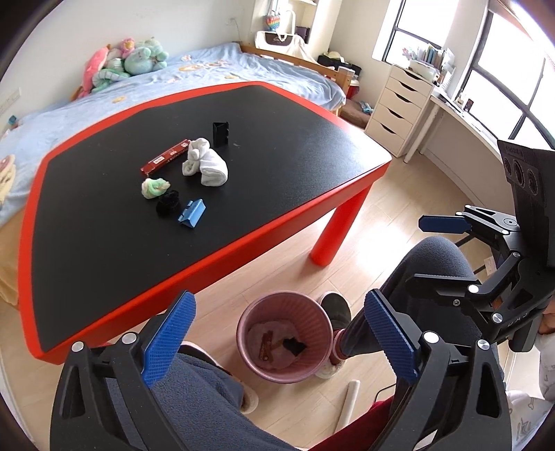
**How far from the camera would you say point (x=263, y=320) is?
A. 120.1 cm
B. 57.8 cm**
B

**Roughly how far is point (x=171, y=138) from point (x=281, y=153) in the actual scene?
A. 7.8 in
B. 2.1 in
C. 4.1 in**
A

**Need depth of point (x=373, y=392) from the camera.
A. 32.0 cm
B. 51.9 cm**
B

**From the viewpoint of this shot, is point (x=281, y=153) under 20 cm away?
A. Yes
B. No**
B

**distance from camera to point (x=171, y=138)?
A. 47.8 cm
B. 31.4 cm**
B

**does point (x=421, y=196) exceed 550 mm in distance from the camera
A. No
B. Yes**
B

